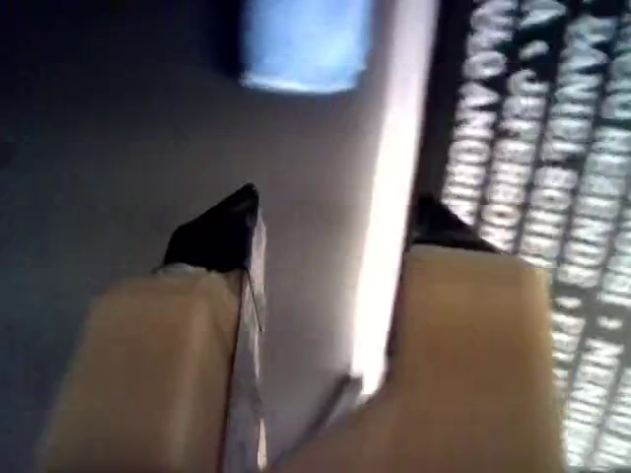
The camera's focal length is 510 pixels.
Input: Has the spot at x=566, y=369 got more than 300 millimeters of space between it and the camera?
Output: Yes
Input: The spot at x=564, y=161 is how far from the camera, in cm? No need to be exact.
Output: 49
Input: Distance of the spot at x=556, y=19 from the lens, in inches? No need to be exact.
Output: 18
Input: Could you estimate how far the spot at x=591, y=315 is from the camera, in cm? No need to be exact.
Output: 52
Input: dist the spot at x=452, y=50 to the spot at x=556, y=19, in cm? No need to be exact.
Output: 10
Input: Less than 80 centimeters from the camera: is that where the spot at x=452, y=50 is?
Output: Yes
